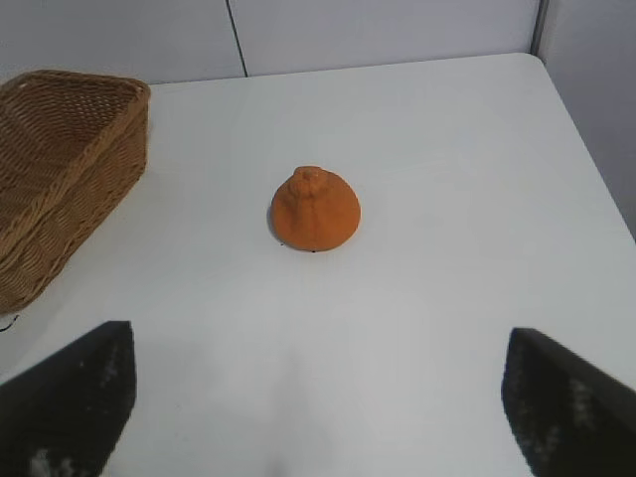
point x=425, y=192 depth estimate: 22.3 inches
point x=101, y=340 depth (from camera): 4.1 inches
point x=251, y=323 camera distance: 18.3 inches
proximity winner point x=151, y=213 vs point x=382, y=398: Point x=382, y=398
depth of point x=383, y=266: 19.6 inches
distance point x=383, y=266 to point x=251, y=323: 5.4 inches
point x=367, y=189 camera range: 22.7 inches
